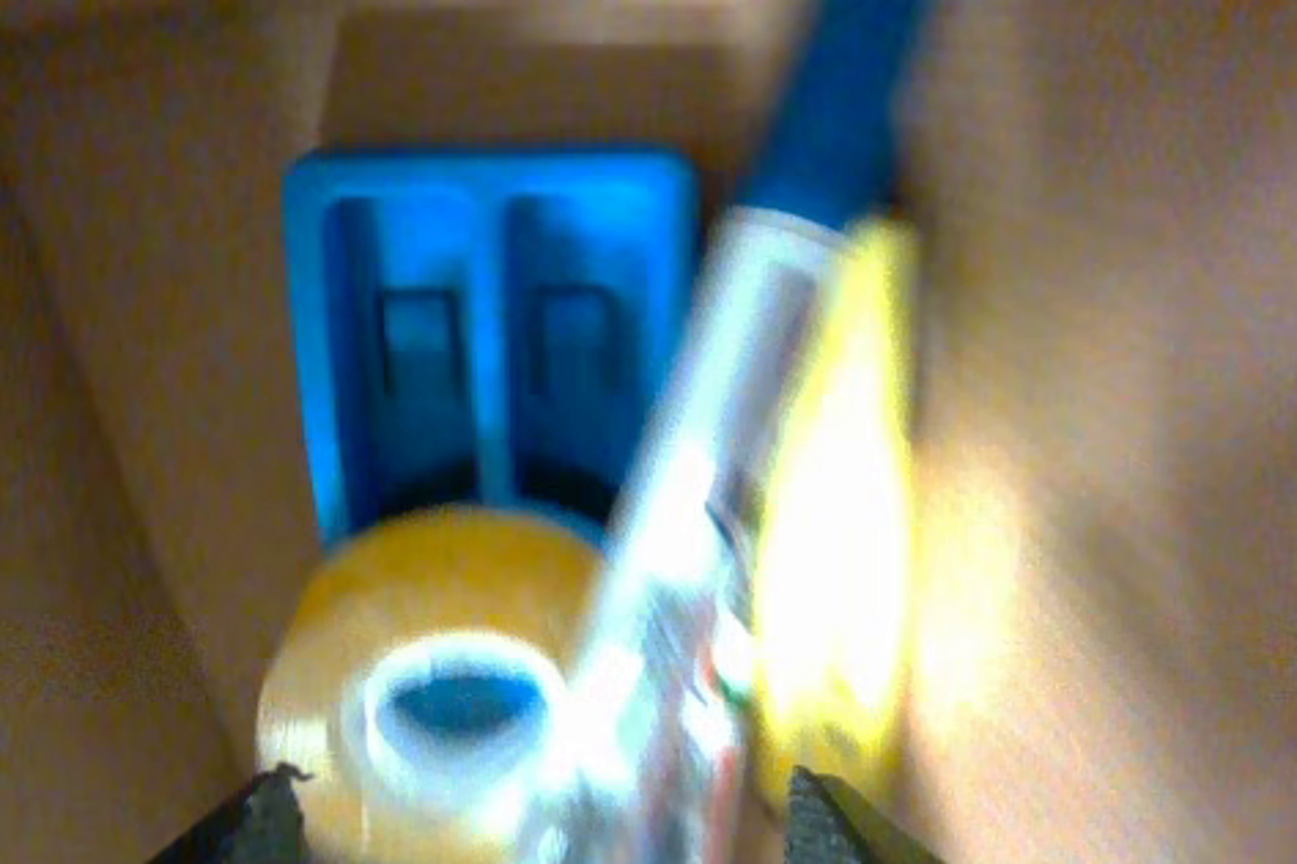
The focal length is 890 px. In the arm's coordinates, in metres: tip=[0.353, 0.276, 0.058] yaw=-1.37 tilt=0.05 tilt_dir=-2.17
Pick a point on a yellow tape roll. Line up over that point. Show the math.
Yellow tape roll: at (445, 599)
Spot straight below the gripper: (545, 664)
Error right in the picture ≈ -0.013 m
Error up in the picture ≈ 0.009 m
Picture right, in the arm's axes = (cos(yaw), sin(yaw)) = (cos(-1.37), sin(-1.37)) = (0.199, -0.980)
Picture up, in the arm's axes = (-sin(yaw), cos(yaw)) = (0.980, 0.199)
Move = error right * picture right + error up * picture up = -0.013 * (0.199, -0.980) + 0.009 * (0.980, 0.199) = (0.006, 0.015) m
Target = tip + move = (0.353, 0.276) + (0.006, 0.015) = (0.359, 0.291) m
Distance to move = sqrt(0.006^2 + 0.015^2) = 0.016 m
Lined up to begin with (within 0.02 m)? 0.016 < 0.02, so yes
